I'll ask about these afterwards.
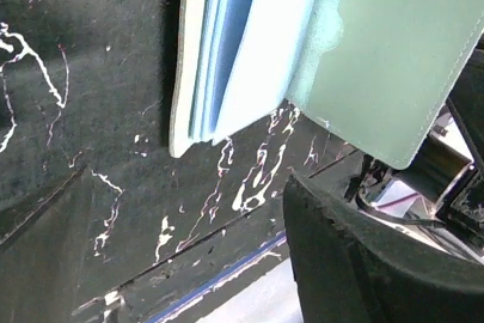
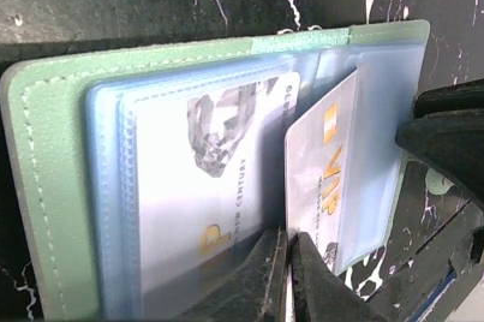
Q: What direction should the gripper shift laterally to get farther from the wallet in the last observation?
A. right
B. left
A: A. right
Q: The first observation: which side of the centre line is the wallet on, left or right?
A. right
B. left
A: A. right
